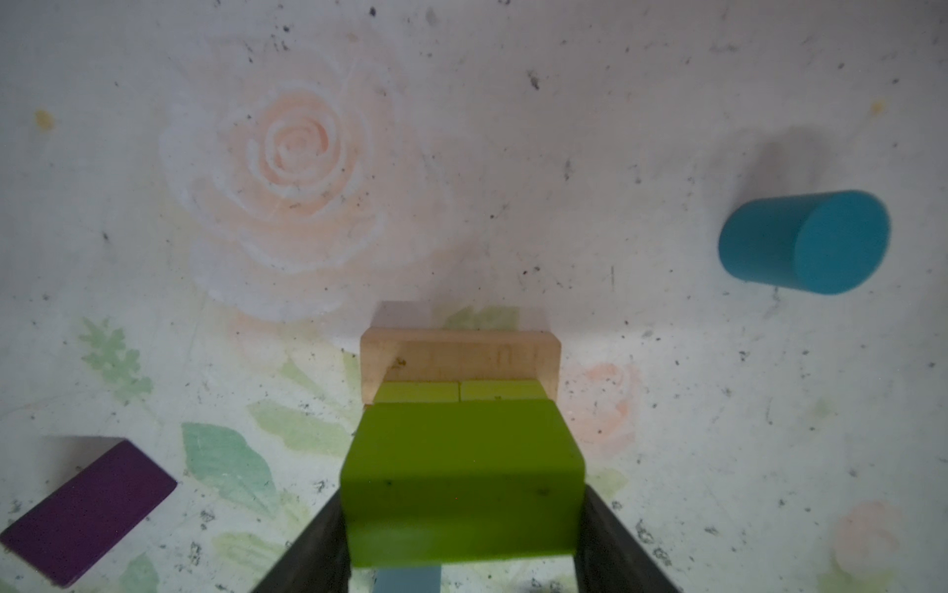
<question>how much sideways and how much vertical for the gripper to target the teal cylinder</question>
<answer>10.7 cm right / 6.1 cm up</answer>
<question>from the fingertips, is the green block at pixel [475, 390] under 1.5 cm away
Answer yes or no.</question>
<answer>No</answer>
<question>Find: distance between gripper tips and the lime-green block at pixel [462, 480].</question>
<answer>Approx. 1.9 cm</answer>
